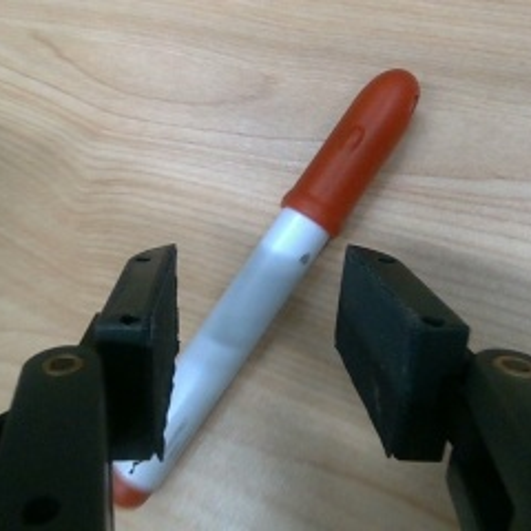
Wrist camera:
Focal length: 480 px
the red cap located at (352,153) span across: 1.5 centimeters.
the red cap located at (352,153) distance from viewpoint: 12.1 centimeters.
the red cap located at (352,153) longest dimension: 4.6 centimeters.
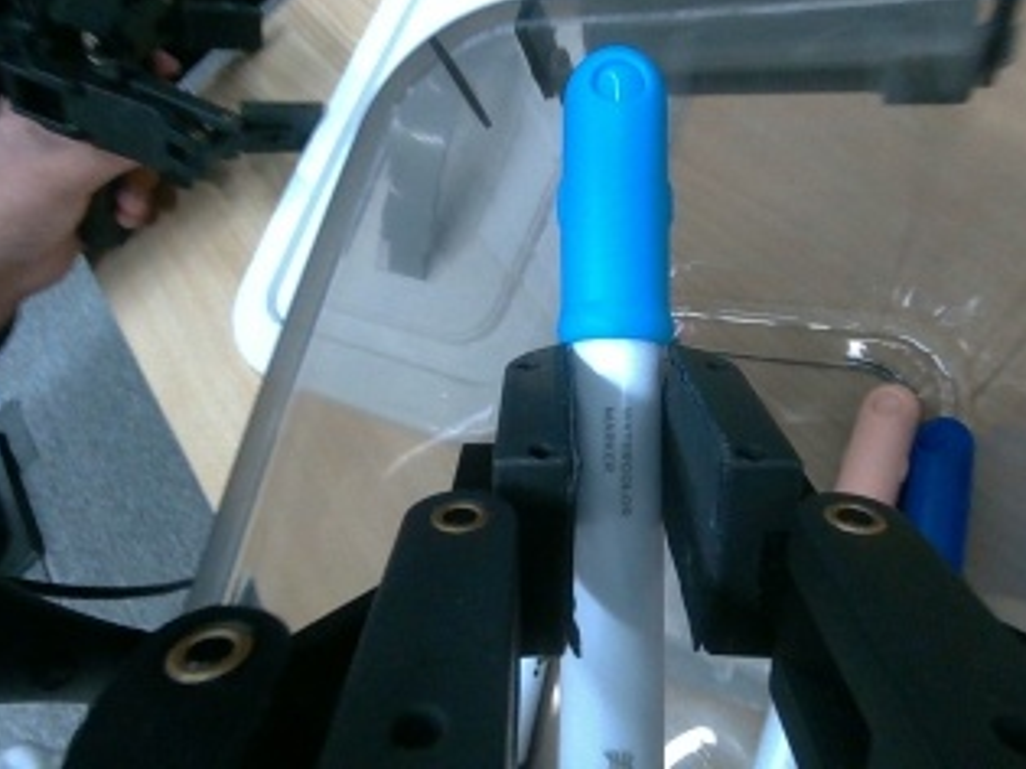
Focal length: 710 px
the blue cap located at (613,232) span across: 1.8 centimeters.
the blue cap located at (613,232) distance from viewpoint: 10.6 centimeters.
